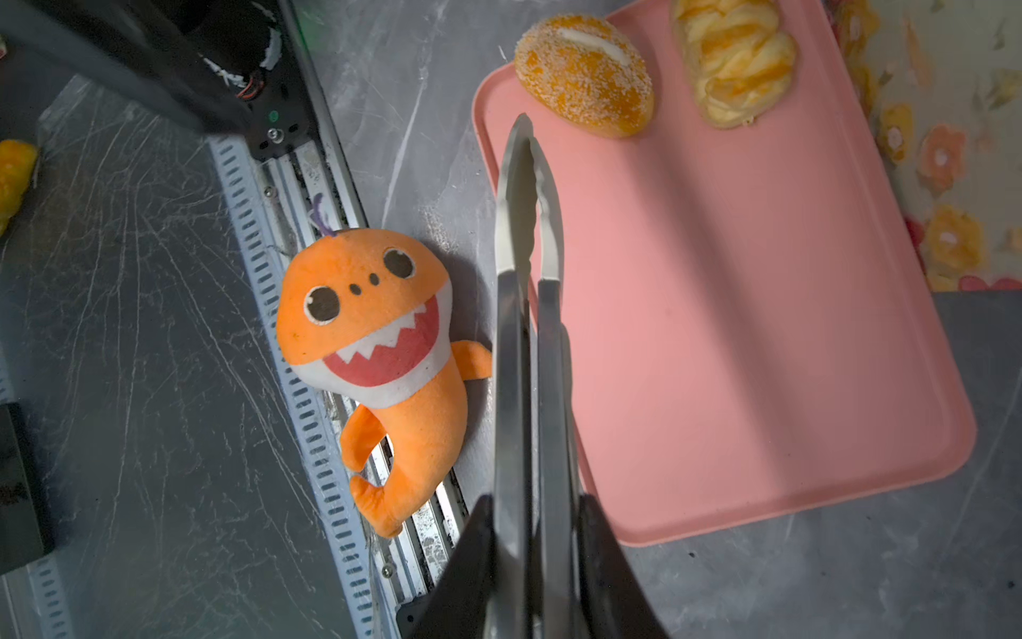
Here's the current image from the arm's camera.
Which half of the photo could you skip when looking for the part of the tray located at x=768, y=384, left or right?
left

For someone behind the camera facing the same way, is the tray located at x=768, y=384 on their right-hand side?
yes

